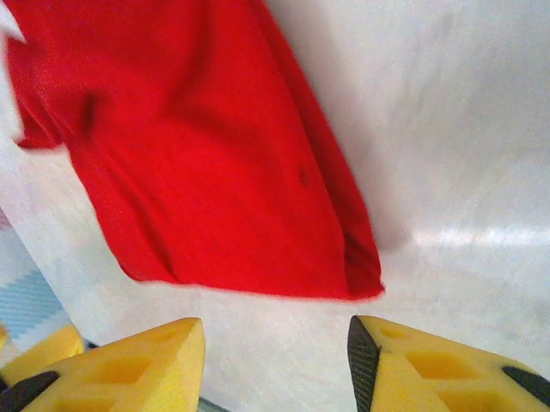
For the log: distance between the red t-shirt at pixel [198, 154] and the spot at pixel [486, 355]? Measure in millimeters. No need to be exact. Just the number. 133
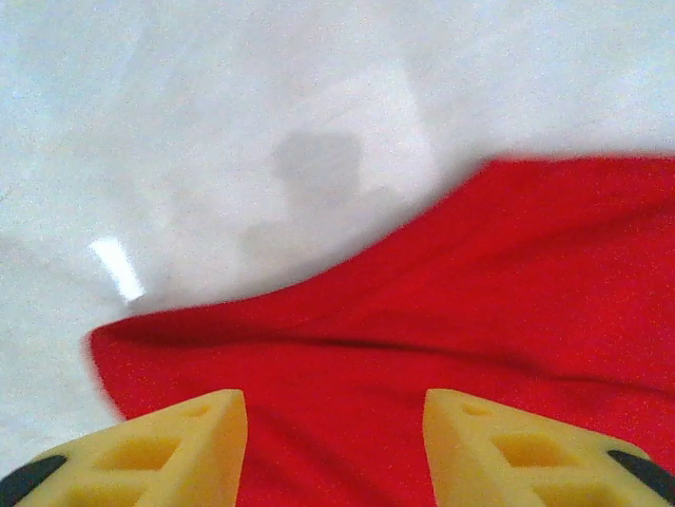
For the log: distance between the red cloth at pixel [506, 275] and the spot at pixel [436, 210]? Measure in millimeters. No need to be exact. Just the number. 38
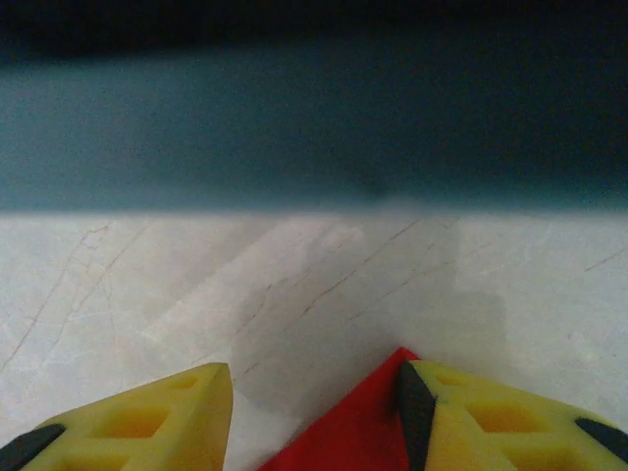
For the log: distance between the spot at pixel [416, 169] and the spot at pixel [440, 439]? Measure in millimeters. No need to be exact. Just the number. 58
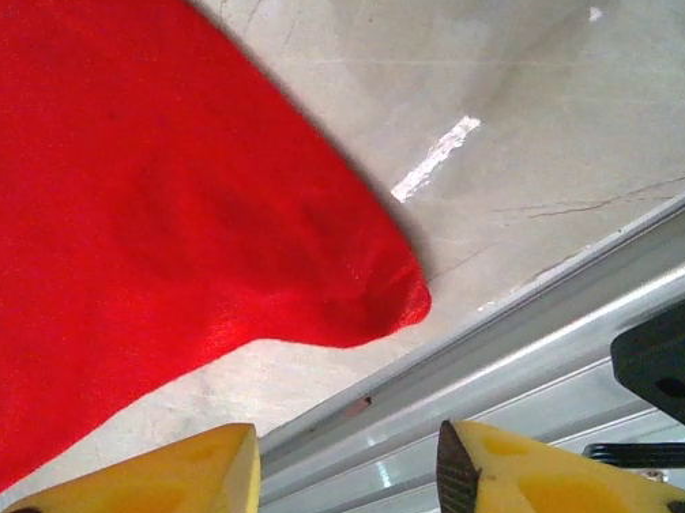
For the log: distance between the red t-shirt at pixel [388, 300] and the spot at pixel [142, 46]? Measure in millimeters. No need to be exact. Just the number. 89
